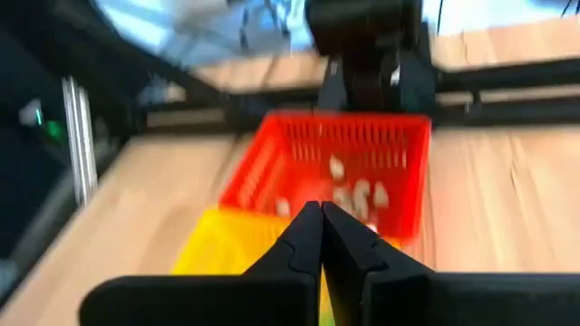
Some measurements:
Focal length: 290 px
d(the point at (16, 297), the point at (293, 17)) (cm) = 249.1
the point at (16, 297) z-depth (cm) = 31.0
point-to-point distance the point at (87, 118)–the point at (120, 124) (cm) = 4.0
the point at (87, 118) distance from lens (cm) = 38.8
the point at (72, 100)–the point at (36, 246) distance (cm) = 18.7
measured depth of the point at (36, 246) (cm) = 35.3
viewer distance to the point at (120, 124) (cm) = 41.7
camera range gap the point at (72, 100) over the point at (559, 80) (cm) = 9.4
